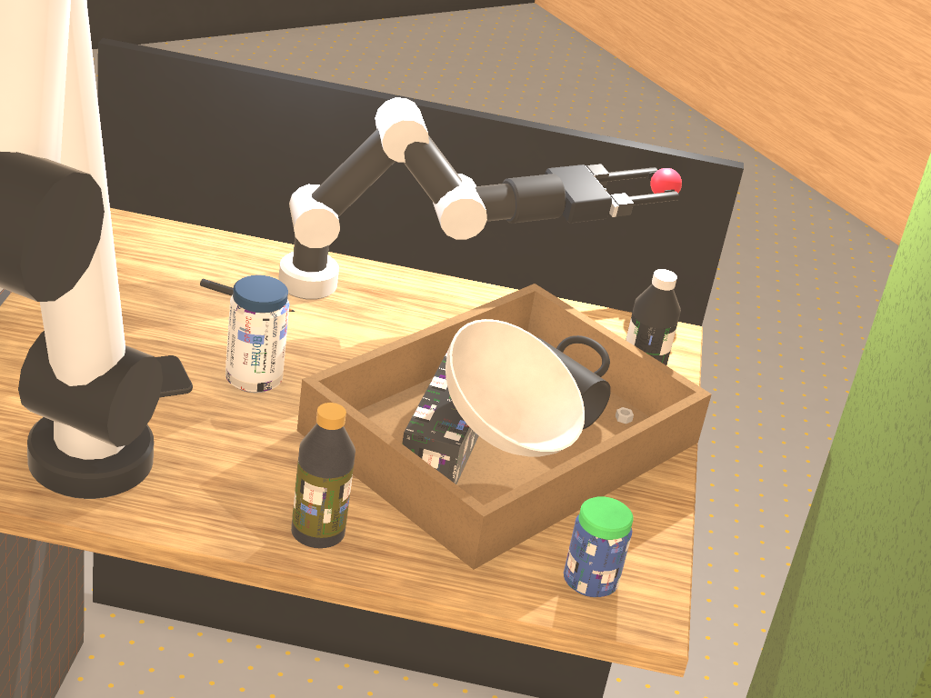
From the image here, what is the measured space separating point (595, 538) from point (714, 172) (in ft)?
2.401

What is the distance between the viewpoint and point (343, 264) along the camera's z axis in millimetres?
2165

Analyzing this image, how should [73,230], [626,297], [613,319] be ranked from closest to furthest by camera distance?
[73,230]
[613,319]
[626,297]

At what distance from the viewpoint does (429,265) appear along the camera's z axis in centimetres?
230.5

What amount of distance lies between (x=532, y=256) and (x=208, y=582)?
0.893 metres

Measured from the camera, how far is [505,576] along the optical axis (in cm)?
166.8

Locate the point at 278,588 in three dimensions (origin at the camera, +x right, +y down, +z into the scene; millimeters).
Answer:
(-198, 254, 1638)

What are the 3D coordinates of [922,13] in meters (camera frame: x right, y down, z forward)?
(1.235, -0.908, 4.173)

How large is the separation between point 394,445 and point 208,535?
0.735 ft

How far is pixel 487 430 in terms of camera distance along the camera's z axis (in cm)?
170.3

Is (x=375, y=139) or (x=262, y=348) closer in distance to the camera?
(x=262, y=348)

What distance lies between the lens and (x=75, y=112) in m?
1.399

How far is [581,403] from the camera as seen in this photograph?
181.2 centimetres

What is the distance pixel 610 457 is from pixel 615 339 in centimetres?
23.2

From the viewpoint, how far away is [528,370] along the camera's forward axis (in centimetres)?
184.8

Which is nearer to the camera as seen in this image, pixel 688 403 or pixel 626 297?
pixel 688 403

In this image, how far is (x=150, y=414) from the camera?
170.0cm
